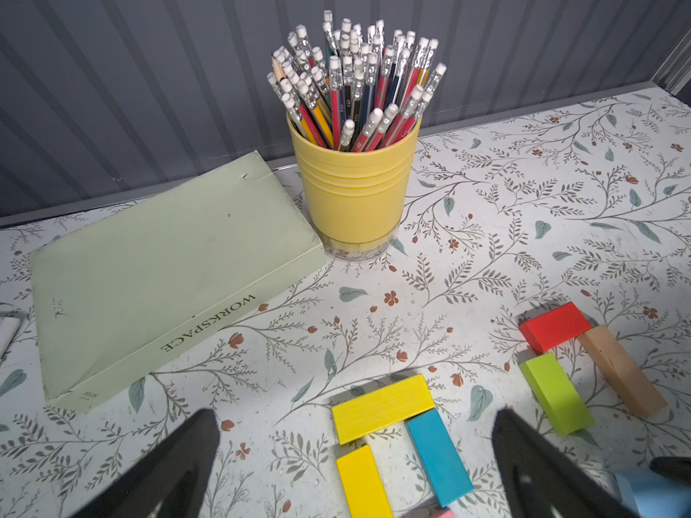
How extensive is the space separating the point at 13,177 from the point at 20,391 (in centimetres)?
28.4

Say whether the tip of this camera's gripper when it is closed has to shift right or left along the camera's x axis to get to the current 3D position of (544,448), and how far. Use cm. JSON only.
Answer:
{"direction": "right", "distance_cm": 4.8}

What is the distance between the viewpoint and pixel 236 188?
36.5 cm

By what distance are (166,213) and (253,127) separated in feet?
0.579

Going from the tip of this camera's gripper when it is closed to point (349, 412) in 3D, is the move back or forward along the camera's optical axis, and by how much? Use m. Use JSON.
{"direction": "forward", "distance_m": 0.163}

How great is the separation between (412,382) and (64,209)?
0.523 metres

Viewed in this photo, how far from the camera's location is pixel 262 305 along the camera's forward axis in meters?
0.330

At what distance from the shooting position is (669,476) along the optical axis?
0.664 ft

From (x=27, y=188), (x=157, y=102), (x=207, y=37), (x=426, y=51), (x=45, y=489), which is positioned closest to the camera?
(x=426, y=51)

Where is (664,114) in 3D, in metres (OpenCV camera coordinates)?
(0.536, -0.228, 0.469)

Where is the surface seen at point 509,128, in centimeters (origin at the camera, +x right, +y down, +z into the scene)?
(26.9, -20.0, 46.8)

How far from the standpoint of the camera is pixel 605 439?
24.9cm

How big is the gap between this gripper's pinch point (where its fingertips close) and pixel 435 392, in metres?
0.211

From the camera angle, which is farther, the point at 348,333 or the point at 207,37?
the point at 207,37

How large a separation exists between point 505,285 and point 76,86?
0.544m

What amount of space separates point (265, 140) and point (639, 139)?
58.7cm

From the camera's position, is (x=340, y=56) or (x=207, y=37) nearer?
(x=340, y=56)

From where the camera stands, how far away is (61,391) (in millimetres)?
254

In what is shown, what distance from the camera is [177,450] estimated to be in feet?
0.251

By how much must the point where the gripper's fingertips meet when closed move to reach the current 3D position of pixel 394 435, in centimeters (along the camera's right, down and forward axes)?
(4.1, 9.8, 16.5)

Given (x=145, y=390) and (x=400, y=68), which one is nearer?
(x=400, y=68)

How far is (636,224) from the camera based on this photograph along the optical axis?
1.189ft

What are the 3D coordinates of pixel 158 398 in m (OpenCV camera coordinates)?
(-0.180, 0.126, 0.286)

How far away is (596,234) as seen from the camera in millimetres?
358

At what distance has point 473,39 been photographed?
41.6 centimetres

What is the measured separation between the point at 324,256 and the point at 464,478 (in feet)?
0.761

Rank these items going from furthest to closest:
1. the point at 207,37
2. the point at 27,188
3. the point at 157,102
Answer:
the point at 27,188, the point at 157,102, the point at 207,37
